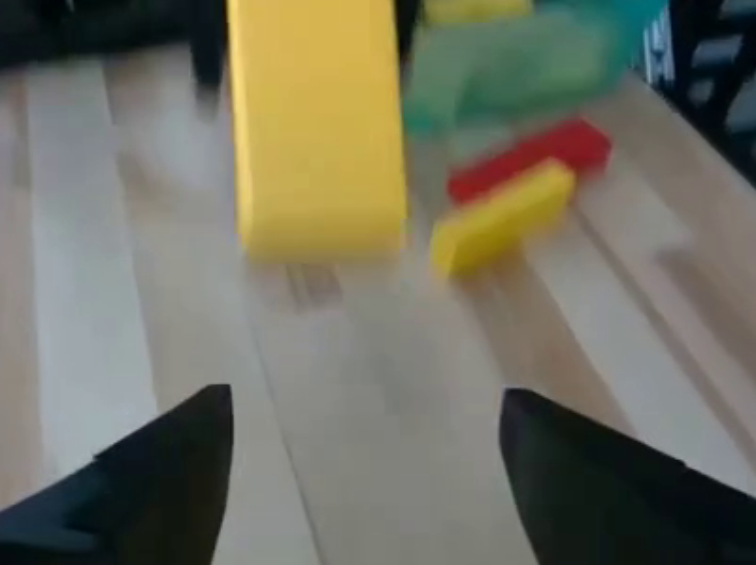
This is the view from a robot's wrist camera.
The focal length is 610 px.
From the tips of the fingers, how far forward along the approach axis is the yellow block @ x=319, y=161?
1.1 cm
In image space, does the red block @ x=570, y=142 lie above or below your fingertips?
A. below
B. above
B
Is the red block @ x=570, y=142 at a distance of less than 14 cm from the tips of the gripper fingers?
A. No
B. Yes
A
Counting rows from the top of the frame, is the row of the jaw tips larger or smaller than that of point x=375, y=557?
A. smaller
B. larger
A
